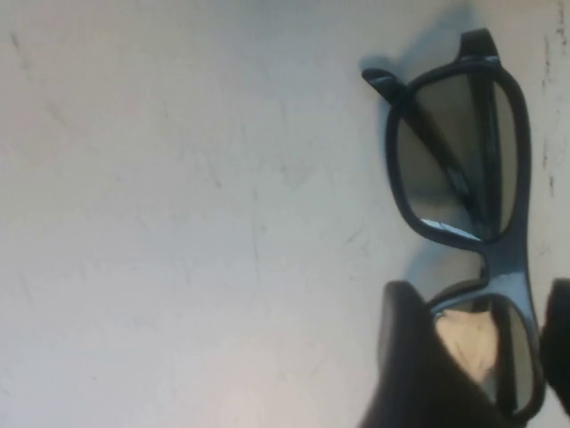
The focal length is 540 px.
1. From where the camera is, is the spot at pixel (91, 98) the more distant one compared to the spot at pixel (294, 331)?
no
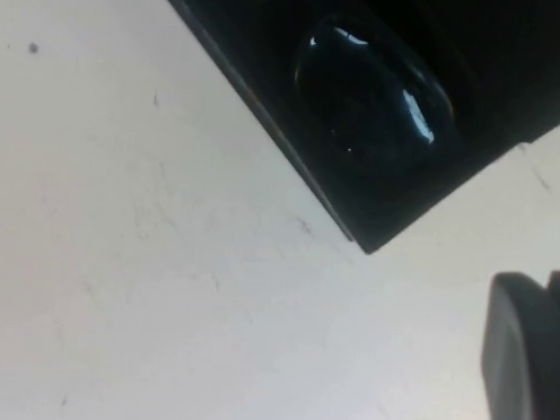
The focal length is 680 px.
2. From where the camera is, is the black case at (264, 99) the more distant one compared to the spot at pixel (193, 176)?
no
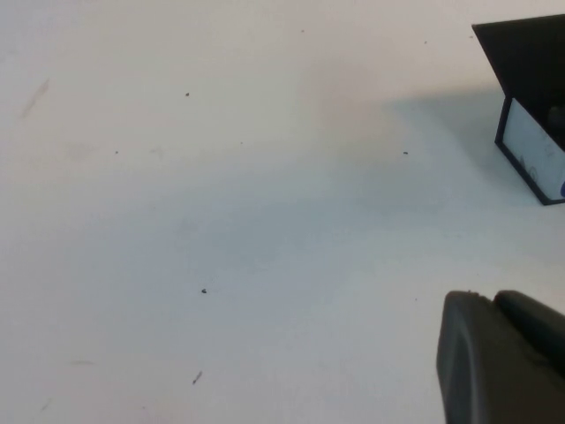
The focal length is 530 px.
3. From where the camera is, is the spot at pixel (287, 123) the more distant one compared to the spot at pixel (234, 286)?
yes
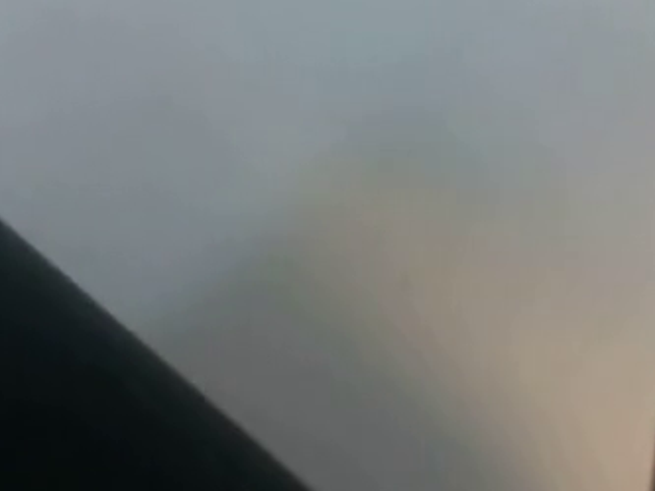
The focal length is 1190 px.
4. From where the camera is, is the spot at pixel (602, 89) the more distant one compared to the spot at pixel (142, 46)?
no
